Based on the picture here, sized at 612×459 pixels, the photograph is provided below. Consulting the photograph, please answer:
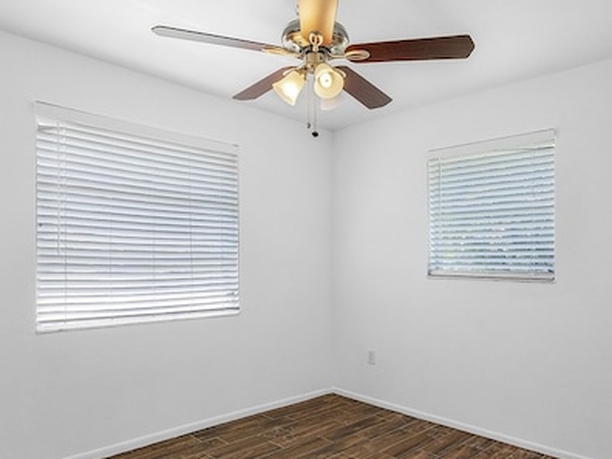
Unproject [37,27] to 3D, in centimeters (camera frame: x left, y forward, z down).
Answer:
(148, 283, -113)

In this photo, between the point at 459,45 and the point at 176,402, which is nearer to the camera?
the point at 459,45

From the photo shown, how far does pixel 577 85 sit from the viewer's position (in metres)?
3.01

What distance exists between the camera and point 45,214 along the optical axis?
307cm

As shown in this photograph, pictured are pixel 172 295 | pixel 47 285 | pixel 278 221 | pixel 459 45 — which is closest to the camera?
pixel 459 45

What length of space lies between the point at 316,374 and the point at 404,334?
101 cm

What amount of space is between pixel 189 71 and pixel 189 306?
1706 mm

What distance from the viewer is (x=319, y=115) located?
14.1ft

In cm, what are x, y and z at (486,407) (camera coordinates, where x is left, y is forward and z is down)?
(-134, 343, 132)

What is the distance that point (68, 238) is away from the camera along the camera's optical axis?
10.4 feet

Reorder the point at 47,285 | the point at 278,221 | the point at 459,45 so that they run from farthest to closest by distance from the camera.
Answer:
the point at 278,221 > the point at 47,285 > the point at 459,45

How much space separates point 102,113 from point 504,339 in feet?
10.4

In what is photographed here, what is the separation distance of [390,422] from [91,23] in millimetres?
3399

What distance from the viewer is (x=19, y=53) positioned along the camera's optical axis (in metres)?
2.97

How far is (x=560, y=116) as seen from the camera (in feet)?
10.2

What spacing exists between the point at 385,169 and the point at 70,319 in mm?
2683

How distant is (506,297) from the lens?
3.33 m

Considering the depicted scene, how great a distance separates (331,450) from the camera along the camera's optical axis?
10.6 ft

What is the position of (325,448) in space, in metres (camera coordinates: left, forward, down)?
(-0.14, 3.27, 1.51)

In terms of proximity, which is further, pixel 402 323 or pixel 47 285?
pixel 402 323

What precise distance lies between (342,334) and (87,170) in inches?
103

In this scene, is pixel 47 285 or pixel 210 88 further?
pixel 210 88

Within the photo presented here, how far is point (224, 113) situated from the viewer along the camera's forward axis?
3.94 metres
